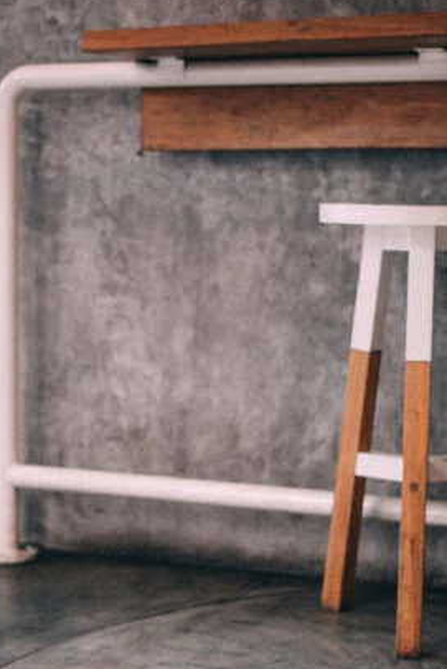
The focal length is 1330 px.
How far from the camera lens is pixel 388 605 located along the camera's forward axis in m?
2.92

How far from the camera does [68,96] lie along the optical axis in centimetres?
340

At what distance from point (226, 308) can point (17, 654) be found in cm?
107

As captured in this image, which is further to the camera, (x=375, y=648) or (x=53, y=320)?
(x=53, y=320)

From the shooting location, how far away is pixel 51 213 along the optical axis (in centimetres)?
344

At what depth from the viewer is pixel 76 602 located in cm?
294

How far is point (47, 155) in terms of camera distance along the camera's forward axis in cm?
344

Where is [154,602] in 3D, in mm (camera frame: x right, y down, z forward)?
(-156, 602, 2952)

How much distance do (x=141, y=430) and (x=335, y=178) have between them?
0.80 metres

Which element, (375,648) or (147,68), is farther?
(147,68)

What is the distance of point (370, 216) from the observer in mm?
2663

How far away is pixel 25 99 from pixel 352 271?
3.23 ft

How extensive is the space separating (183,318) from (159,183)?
341 millimetres

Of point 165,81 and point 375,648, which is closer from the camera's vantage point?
point 375,648

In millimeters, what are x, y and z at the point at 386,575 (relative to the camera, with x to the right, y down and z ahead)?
(385, 569, 3109)

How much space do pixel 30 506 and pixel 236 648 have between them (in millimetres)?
1029

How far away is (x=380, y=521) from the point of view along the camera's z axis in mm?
3118

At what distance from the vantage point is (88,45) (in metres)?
2.86

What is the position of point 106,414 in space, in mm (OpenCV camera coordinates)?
(-300, 205, 3398)

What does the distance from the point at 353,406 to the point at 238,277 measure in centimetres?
61

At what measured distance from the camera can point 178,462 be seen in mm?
3330
